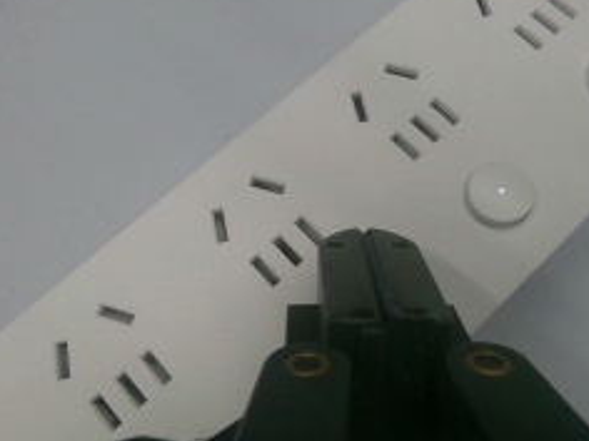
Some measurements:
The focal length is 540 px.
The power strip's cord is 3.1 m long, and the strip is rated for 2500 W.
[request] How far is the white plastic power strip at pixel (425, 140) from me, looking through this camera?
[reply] 12.1 centimetres
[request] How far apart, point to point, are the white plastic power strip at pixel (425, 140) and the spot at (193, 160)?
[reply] 6.8 centimetres
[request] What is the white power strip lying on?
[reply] A plain grey surface
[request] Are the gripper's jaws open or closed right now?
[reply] Closed
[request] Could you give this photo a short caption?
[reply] Robot gripper over a power strip
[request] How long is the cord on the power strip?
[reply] The power strip's cord is 3.1 m long.
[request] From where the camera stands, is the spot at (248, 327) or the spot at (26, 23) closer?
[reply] the spot at (248, 327)
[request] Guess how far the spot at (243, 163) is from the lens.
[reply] 12.1 centimetres
